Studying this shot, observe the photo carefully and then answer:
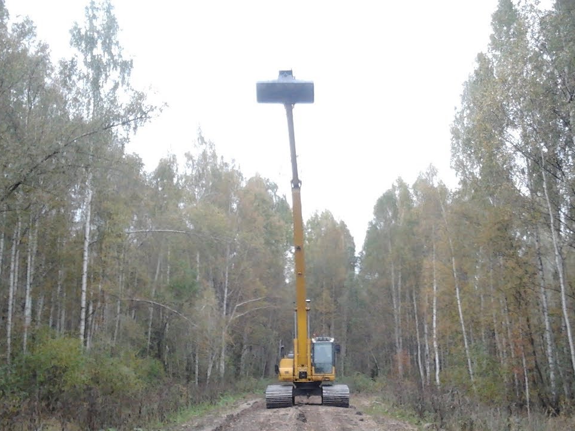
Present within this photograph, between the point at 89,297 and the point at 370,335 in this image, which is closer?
the point at 89,297

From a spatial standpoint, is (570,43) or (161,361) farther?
(161,361)

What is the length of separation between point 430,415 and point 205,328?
16177 millimetres

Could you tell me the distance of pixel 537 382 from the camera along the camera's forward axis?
75.9ft

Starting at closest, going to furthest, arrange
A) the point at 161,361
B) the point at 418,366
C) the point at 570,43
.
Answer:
the point at 570,43
the point at 161,361
the point at 418,366

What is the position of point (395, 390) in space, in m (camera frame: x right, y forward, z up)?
(5.01, 27.39, -8.16)

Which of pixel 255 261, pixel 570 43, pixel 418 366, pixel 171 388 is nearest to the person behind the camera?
pixel 570 43

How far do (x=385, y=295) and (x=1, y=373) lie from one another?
1246 inches

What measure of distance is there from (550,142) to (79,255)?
18.2 metres

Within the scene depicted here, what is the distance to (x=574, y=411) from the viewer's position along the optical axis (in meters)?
18.3

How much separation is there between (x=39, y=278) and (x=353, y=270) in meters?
35.7

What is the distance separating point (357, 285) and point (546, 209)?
1245 inches

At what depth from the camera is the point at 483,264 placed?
1029 inches

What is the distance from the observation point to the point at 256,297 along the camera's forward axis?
37.8 metres

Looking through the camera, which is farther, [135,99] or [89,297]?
[89,297]

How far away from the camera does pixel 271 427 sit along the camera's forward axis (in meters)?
13.4

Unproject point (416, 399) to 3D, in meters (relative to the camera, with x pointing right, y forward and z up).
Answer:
(4.28, 19.45, -6.10)

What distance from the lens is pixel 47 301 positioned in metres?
27.7

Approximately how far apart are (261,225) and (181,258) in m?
5.31

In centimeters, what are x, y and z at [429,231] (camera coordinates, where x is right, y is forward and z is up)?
(800, 3301, -89)

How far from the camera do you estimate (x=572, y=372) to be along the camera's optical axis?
21.7 metres

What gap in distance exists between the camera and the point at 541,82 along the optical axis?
59.7ft

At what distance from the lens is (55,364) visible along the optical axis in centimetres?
1882
